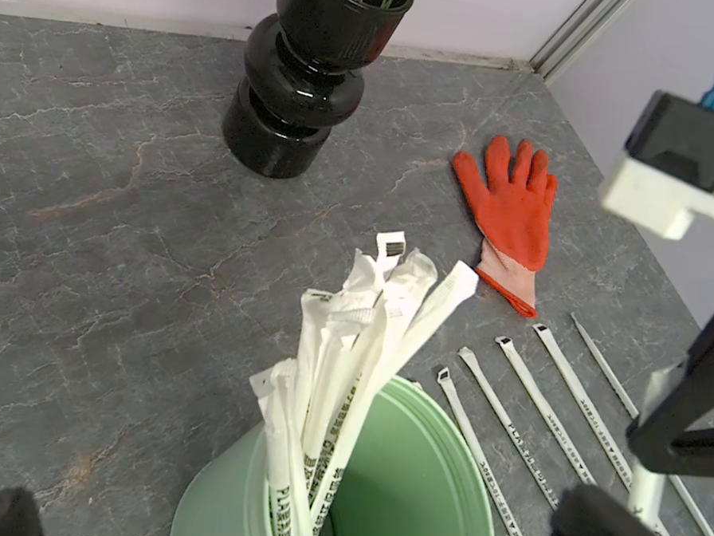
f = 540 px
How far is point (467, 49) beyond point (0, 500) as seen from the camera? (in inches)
about 26.4 inches

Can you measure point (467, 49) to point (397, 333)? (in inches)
about 25.4 inches

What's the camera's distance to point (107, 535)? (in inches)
about 11.9 inches

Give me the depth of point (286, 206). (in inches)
about 18.6 inches

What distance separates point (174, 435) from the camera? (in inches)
about 13.5 inches

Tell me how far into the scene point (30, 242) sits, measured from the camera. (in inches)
about 13.6 inches

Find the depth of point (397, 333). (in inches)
about 8.1 inches

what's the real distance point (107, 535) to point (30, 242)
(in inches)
about 7.2 inches

